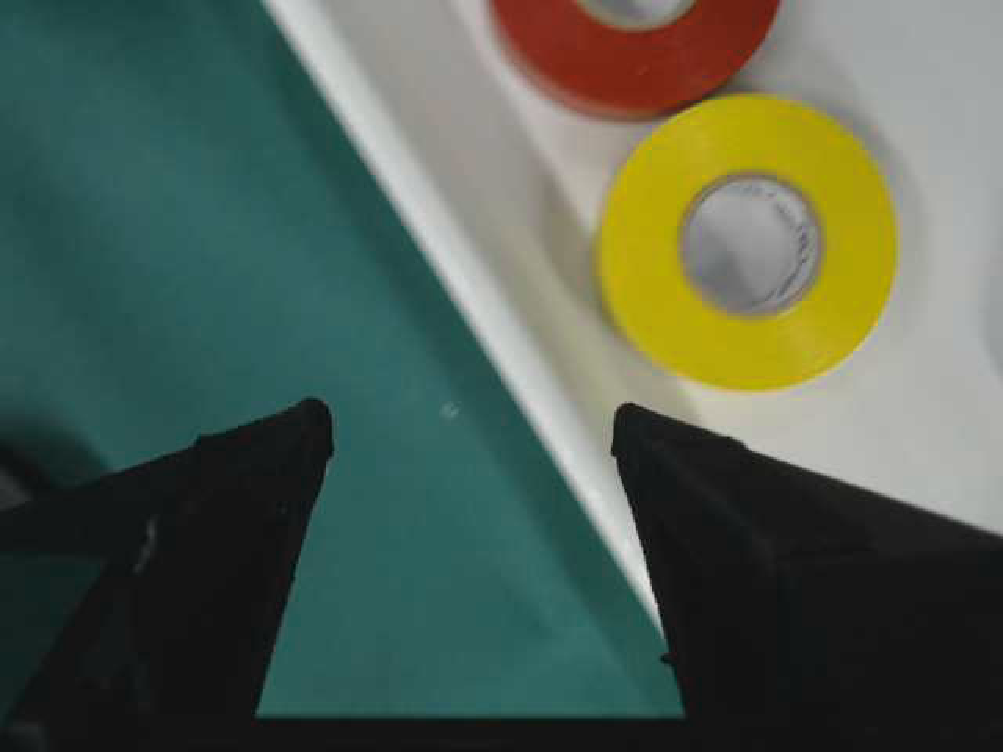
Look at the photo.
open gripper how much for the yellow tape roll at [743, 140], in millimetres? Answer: The yellow tape roll at [743, 140]: about 73 millimetres.
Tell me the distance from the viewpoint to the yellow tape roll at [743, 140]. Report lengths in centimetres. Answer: Roughly 24.7 centimetres from the viewpoint.
